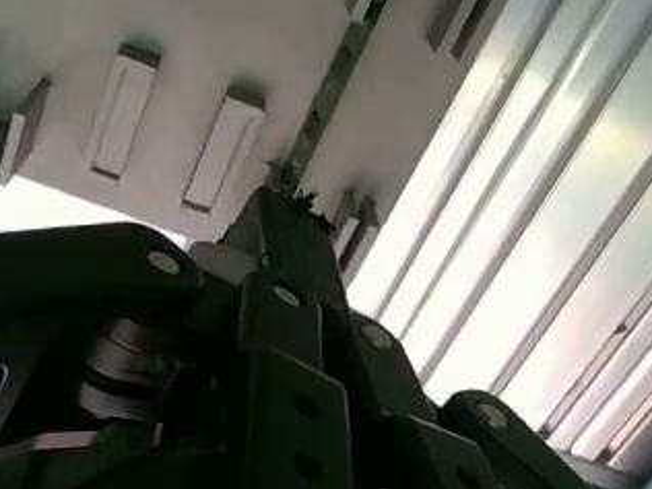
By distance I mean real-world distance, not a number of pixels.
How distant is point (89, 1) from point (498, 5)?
0.519 feet

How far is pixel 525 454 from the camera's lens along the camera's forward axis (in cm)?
11.6

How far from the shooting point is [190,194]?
0.36 meters

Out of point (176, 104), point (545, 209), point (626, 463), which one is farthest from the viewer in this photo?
point (626, 463)

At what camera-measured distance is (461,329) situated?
42.2 centimetres

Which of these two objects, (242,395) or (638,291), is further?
(638,291)

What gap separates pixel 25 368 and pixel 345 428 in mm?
39

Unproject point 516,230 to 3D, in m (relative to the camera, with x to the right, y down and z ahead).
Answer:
(0.088, -0.006, 0.397)

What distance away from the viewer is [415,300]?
413 mm

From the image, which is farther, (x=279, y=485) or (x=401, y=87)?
(x=401, y=87)

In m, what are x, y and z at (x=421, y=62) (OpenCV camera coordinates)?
(0.038, -0.074, 0.346)

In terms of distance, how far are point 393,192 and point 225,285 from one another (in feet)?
0.84

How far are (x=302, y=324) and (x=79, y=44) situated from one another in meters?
0.26

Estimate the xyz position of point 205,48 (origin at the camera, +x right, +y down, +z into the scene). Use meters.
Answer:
(-0.050, -0.080, 0.336)

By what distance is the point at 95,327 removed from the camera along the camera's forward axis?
10.2cm

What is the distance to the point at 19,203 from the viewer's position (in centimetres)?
37.3

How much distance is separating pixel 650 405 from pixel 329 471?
41.4cm

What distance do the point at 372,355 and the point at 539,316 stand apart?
316 mm

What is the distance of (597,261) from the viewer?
16.04 inches

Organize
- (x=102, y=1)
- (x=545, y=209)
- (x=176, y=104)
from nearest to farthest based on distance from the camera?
(x=102, y=1) → (x=176, y=104) → (x=545, y=209)

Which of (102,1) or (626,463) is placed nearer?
(102,1)

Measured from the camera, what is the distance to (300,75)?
345 millimetres

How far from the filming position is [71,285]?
0.315ft
